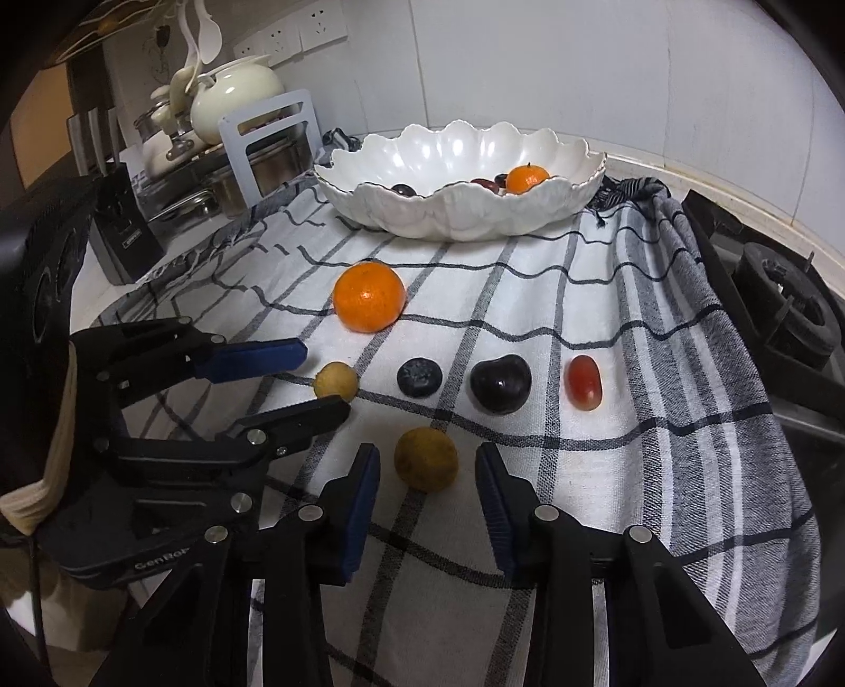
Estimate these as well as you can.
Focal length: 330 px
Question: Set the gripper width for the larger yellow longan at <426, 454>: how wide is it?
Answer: 2.7 centimeters.

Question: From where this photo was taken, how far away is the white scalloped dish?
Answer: 35.6 centimeters.

